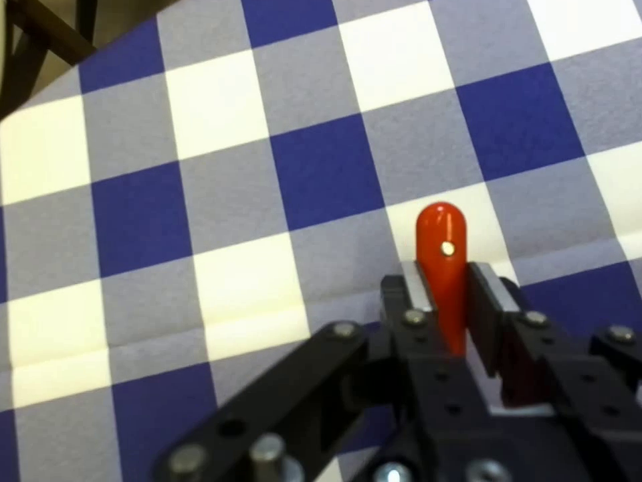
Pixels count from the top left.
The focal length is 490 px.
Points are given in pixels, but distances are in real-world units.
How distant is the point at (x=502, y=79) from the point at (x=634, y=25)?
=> 59 mm
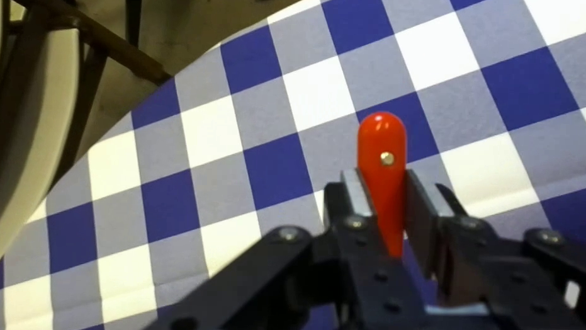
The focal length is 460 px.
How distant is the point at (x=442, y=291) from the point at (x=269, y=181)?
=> 184 mm
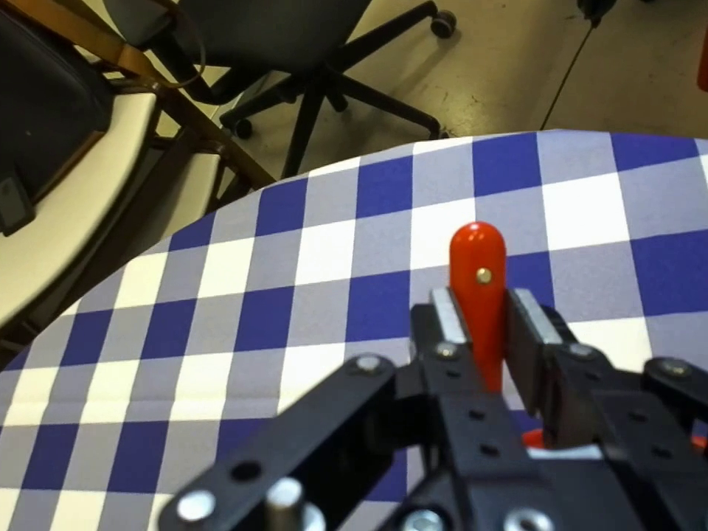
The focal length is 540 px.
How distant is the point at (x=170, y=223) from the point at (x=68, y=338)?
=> 537 mm
